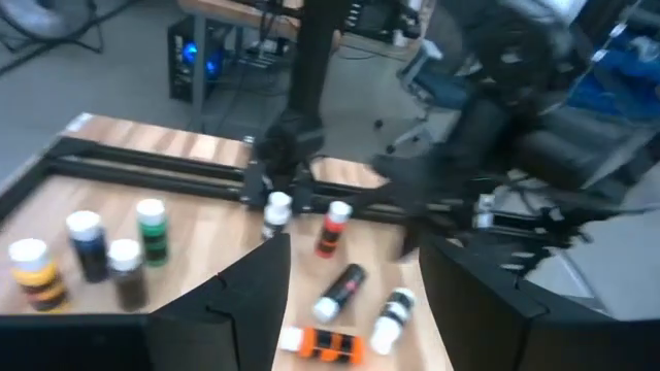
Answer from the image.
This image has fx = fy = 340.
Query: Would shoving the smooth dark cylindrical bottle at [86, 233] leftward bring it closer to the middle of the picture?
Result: no
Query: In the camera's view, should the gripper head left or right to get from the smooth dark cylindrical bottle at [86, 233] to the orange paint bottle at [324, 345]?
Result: right
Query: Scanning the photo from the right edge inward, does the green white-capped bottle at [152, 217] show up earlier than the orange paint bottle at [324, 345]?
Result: no
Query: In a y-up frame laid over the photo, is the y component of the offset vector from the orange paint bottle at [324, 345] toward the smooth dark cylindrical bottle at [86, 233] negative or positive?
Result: positive
